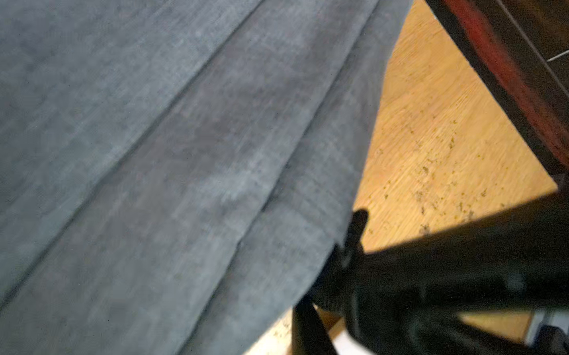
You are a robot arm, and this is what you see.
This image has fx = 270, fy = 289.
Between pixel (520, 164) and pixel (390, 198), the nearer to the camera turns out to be pixel (390, 198).
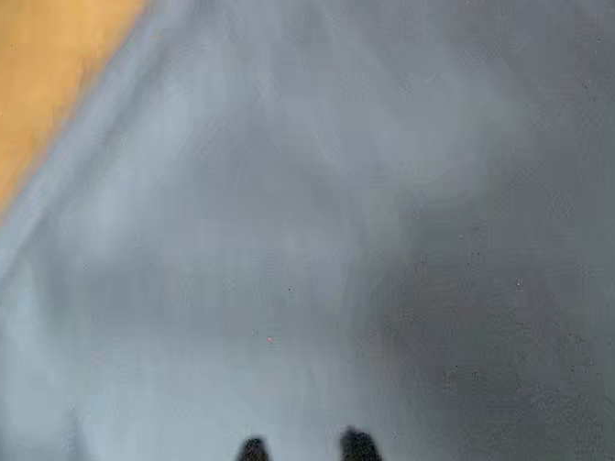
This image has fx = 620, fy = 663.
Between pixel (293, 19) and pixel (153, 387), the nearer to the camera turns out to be pixel (153, 387).
